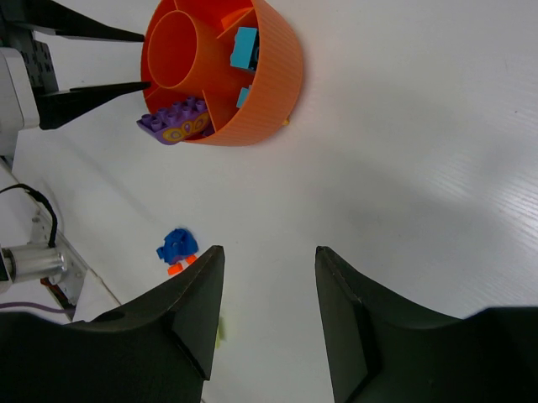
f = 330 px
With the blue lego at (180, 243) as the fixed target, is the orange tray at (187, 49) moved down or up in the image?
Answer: Down
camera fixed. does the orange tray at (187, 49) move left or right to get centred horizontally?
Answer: Right
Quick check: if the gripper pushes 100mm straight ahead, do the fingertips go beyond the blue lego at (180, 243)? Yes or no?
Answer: No
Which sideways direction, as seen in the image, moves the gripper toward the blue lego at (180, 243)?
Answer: Left
